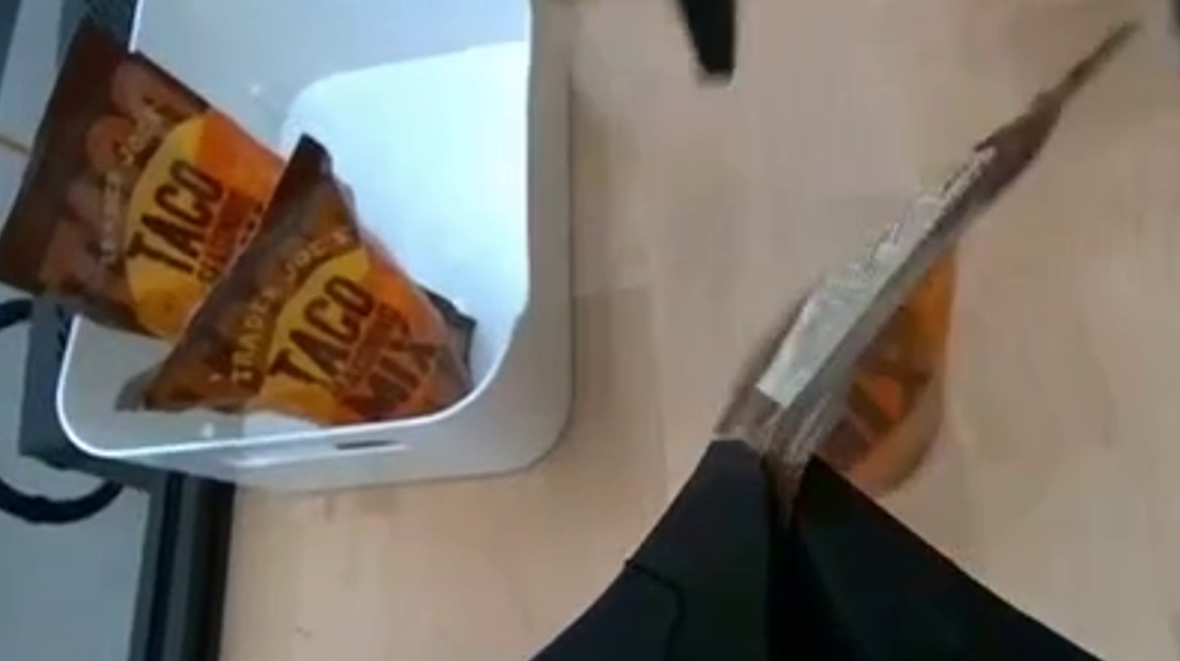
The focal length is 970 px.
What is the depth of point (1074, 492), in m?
0.289
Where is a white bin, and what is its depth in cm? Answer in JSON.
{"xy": [397, 61], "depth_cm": 39.4}
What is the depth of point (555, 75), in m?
0.361
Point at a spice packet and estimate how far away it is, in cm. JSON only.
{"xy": [144, 189], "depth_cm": 28.2}
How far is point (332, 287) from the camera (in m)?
0.263
